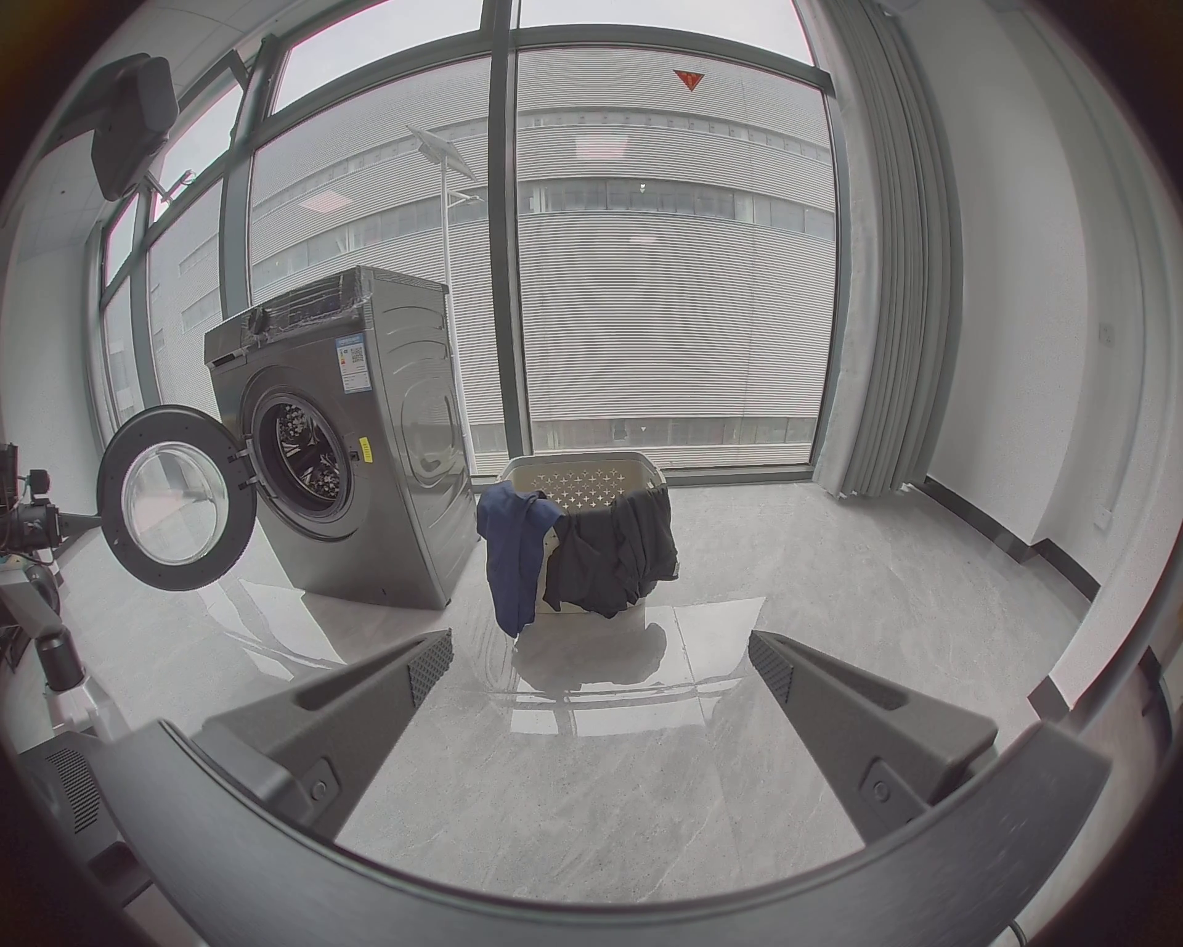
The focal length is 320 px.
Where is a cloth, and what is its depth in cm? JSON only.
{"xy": [613, 553], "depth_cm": 66.0}
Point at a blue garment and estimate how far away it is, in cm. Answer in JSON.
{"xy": [511, 521], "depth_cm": 60.8}
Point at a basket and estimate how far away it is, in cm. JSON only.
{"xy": [581, 481], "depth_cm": 89.6}
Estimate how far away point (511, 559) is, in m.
0.62
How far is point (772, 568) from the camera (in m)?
0.91
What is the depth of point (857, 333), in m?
0.99
